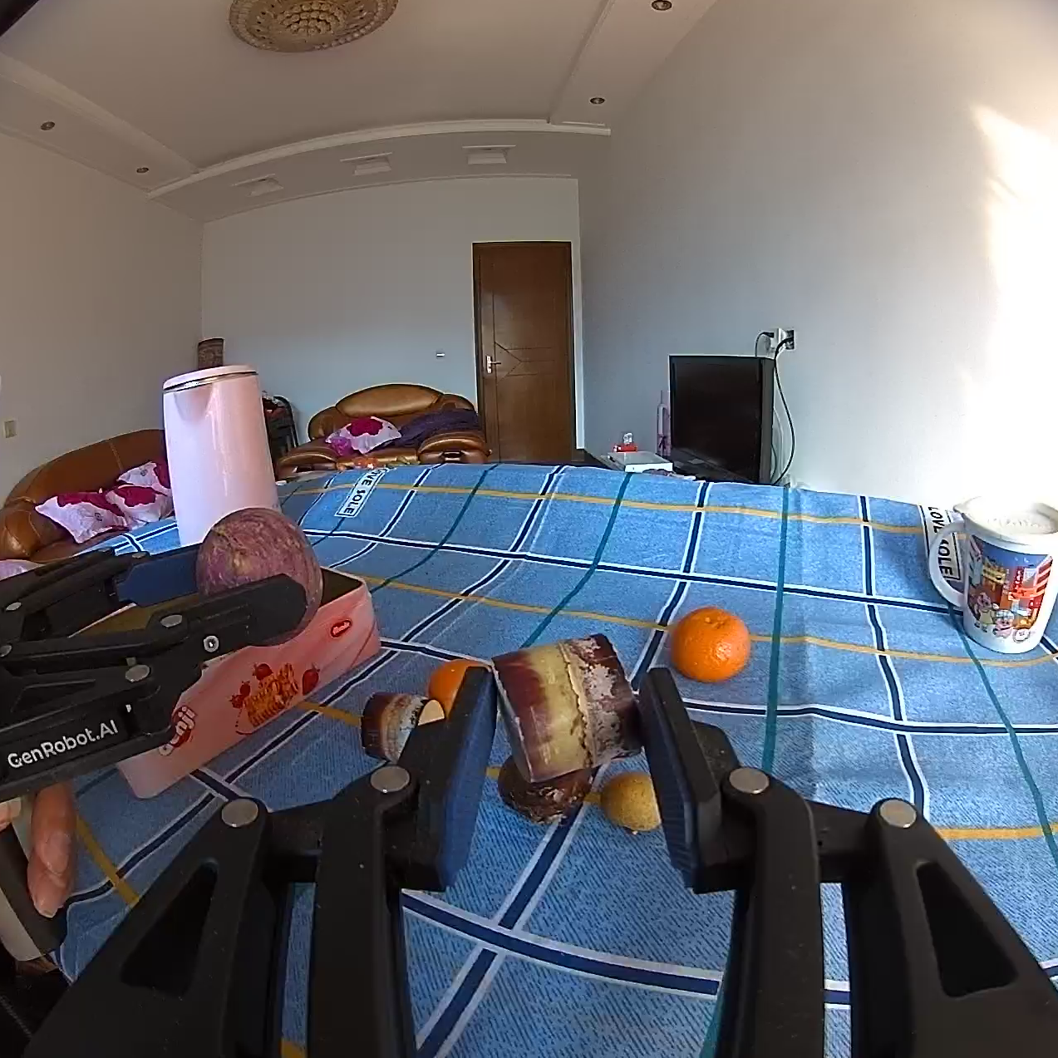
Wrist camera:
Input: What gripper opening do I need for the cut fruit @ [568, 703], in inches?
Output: 1.2
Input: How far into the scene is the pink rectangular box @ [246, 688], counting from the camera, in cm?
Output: 23.3
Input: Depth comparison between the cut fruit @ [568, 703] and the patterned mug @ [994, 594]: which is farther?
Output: patterned mug
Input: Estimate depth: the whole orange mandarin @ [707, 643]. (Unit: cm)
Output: 27.5
